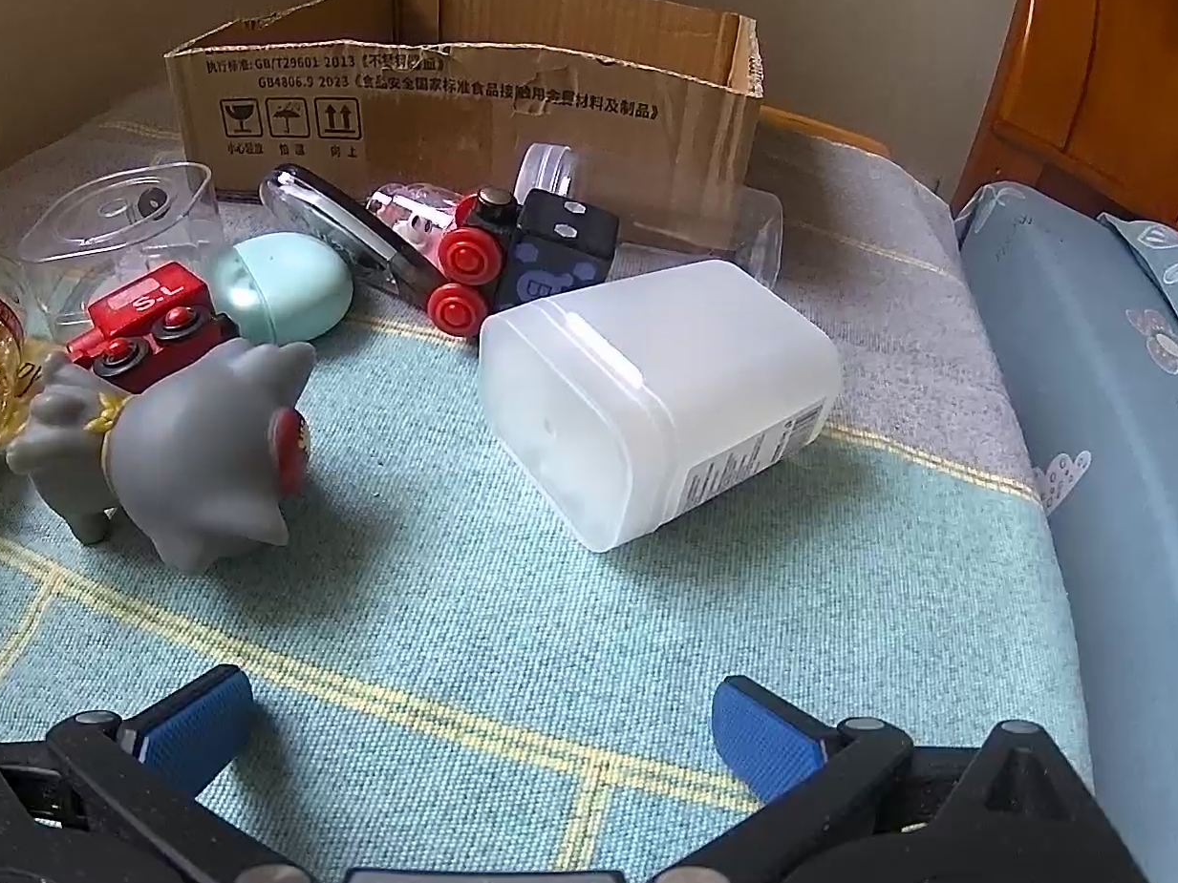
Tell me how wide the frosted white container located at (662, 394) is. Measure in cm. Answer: It measures about 6.3 cm.
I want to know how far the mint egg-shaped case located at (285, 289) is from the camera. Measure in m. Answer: Around 0.215 m.
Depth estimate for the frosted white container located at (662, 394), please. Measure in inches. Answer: Roughly 6.1 in.
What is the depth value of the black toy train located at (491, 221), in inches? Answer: The camera is 7.7 in from the black toy train located at (491, 221).
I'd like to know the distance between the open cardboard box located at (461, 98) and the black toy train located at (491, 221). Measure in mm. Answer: They're about 85 mm apart.
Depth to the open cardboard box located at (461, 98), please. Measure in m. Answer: Somewhere near 0.238 m.
